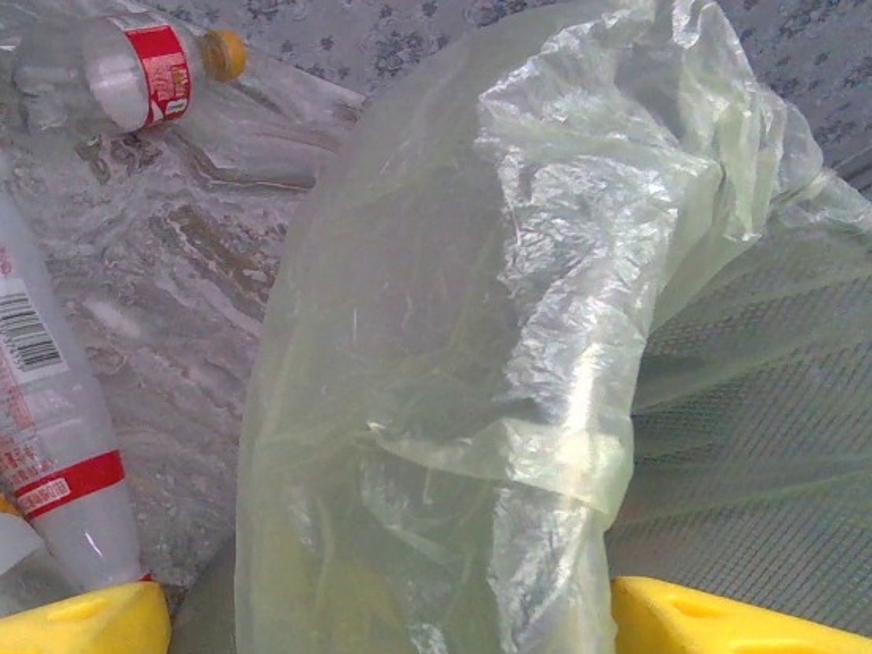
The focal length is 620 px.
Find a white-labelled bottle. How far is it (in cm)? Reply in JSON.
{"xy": [106, 75], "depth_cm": 34.3}
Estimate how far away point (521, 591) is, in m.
0.07
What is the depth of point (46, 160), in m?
0.36
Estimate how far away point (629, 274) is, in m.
0.08
